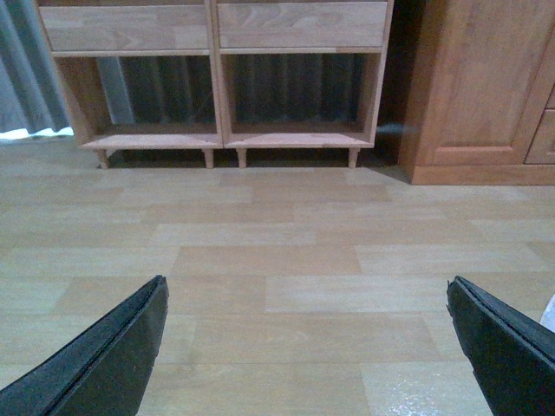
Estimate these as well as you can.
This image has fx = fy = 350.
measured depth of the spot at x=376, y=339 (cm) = 71.2
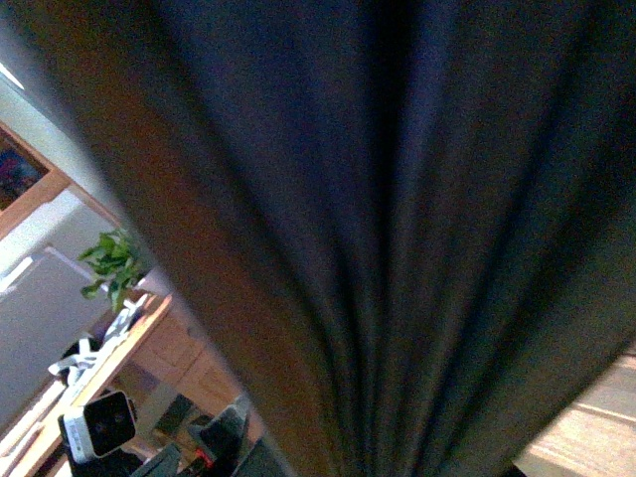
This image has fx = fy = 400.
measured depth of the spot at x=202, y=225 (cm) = 6.4
